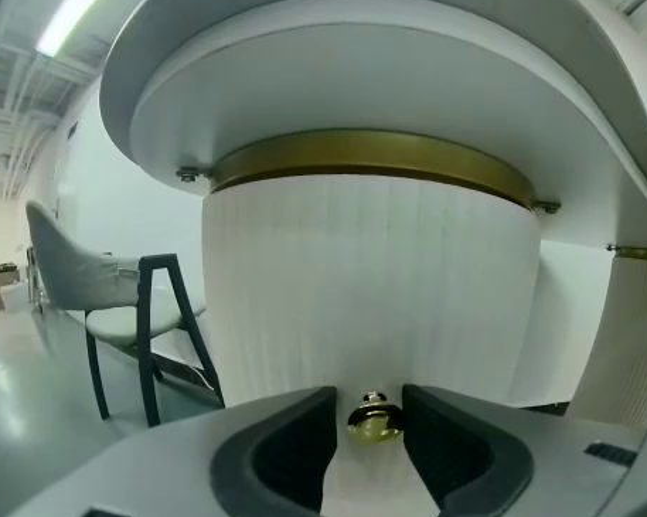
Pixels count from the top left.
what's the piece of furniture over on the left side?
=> a chair with dark legs
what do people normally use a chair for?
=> sitting on
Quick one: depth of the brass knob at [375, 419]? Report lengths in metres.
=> 0.082
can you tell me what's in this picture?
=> a gripper's dark fingers are around a shiny gold knob in front of a pale ribbed base with a gold band under a round white top, with a chair off to the left.
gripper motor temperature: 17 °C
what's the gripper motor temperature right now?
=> the gripper motor is at 17 °c.
